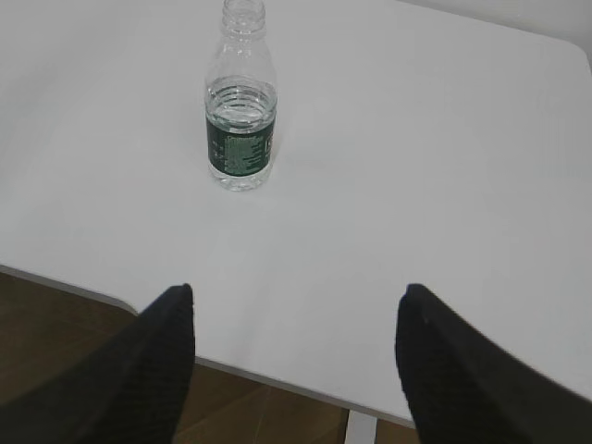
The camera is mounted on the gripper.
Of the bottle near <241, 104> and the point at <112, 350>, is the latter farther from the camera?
no
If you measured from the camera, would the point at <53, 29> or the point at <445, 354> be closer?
the point at <445, 354>
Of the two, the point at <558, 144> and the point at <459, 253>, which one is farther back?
the point at <558, 144>
